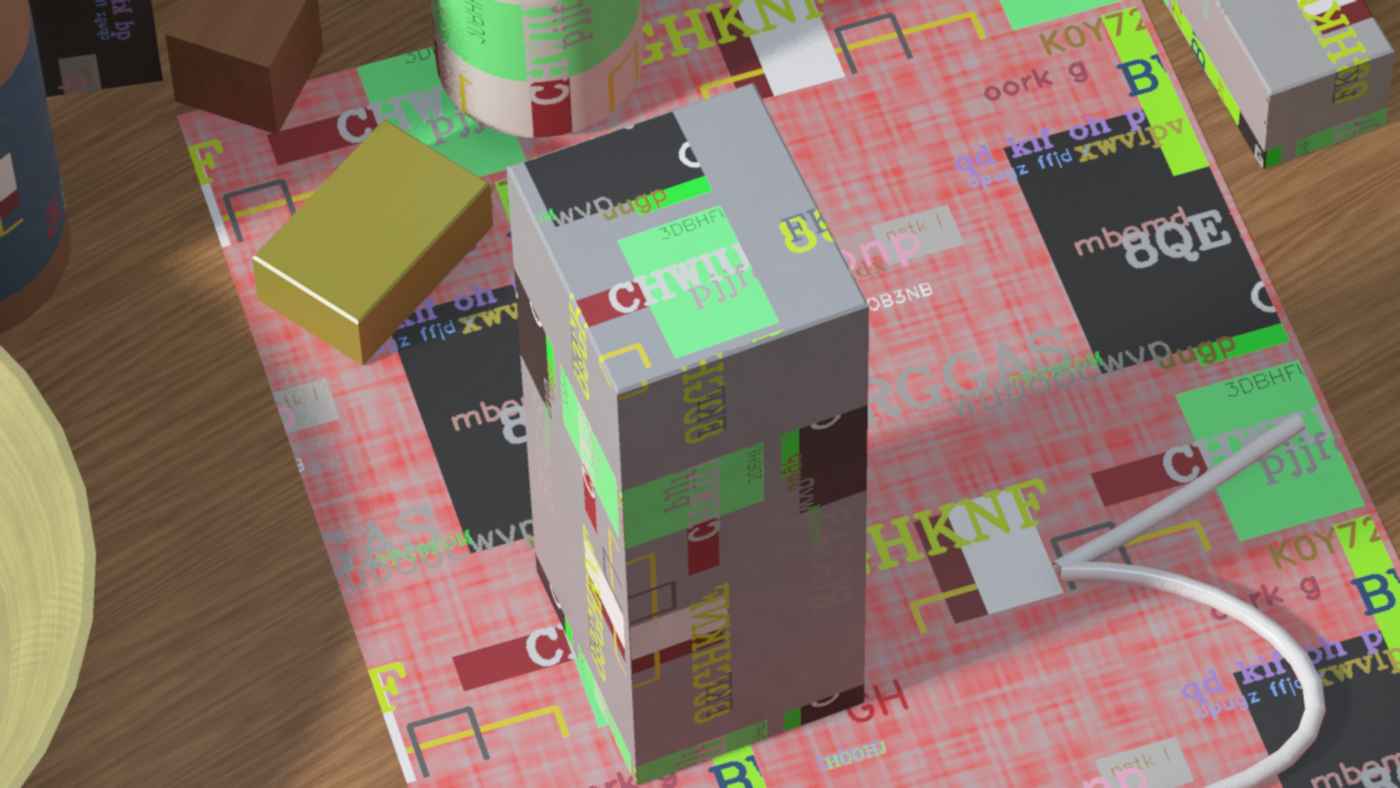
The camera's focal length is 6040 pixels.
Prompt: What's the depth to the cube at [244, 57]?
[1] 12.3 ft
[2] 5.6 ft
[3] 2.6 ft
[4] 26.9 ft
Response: [2] 5.6 ft

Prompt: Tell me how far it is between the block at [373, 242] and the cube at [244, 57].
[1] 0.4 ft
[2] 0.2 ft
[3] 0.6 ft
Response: [2] 0.2 ft

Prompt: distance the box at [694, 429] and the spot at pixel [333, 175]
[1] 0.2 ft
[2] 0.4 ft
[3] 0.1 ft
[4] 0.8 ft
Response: [4] 0.8 ft

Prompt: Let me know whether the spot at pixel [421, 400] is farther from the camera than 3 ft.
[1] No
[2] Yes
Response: [2] Yes

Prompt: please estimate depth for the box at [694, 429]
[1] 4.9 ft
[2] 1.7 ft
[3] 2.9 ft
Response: [1] 4.9 ft

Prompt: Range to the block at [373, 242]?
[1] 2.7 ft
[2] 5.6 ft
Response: [2] 5.6 ft

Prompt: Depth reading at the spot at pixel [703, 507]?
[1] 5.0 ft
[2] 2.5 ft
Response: [1] 5.0 ft

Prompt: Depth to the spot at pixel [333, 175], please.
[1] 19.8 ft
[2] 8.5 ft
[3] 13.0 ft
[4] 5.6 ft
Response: [4] 5.6 ft

